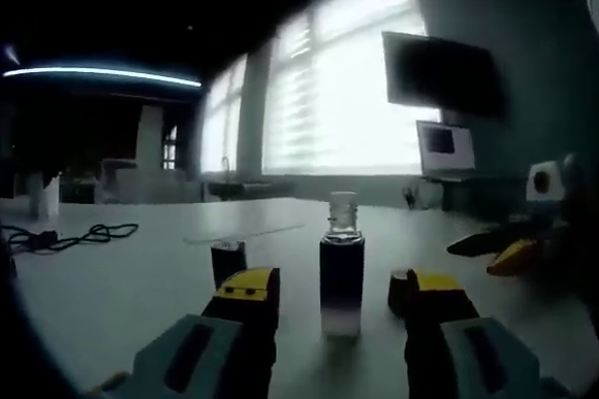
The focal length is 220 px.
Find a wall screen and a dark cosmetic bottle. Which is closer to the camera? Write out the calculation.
Wall screen: pixel (441, 72), depth ~ 81.3 cm
Dark cosmetic bottle: pixel (342, 270), depth ~ 13.5 cm
Comparison: 13.5 < 81.3
Closer to the camera: dark cosmetic bottle
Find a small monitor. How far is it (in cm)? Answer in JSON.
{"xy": [446, 147], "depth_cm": 88.7}
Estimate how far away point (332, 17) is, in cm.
168.3
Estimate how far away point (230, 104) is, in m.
2.921
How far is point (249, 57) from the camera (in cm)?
267.8
